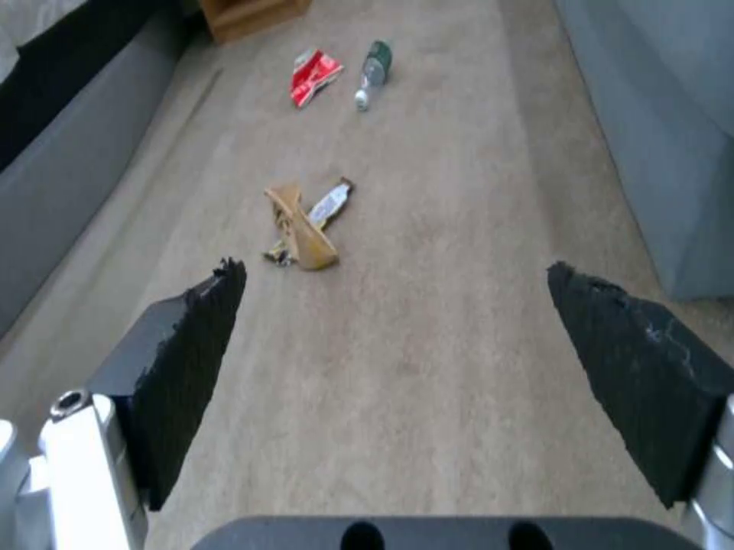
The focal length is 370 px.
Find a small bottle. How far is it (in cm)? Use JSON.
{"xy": [378, 62], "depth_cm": 89.9}
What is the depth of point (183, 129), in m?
1.183
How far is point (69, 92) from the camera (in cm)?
101.9
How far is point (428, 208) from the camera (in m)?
0.654
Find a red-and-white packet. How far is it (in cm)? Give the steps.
Pixel: (314, 67)
Endpoints: (291, 90), (329, 56)
Apparent span = √((329 − 291)² + (90 − 56)²) = 51 px
Physical span ≈ 14.1 cm
Distance = focal length × physical span / apparent span = 370 × 14.1 / 51 = 102.3 cm
